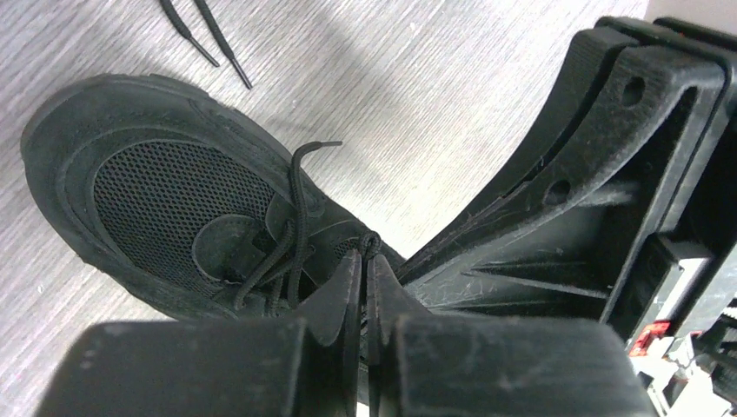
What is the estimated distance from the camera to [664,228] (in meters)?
0.108

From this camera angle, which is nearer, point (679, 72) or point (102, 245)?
point (679, 72)

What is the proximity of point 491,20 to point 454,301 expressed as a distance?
0.220m

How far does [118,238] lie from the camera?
14.0 centimetres

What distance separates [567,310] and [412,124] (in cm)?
16.2

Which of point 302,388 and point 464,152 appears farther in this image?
point 464,152

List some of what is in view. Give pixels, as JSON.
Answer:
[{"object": "black lace", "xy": [369, 244]}]

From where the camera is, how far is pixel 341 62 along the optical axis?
0.224 metres

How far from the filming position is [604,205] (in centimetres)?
11.1

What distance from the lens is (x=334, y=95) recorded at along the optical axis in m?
0.228

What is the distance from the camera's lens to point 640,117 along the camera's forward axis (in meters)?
0.092

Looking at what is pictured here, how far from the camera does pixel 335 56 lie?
0.725 ft

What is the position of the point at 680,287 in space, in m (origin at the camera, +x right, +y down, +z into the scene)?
(0.093, 0.023, 0.110)

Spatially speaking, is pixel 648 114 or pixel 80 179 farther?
pixel 80 179

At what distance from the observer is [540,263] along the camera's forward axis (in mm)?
139

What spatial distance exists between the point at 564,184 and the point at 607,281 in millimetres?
41

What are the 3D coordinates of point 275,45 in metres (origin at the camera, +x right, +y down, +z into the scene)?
(-0.050, -0.088, 0.202)

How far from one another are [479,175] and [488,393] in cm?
30.4
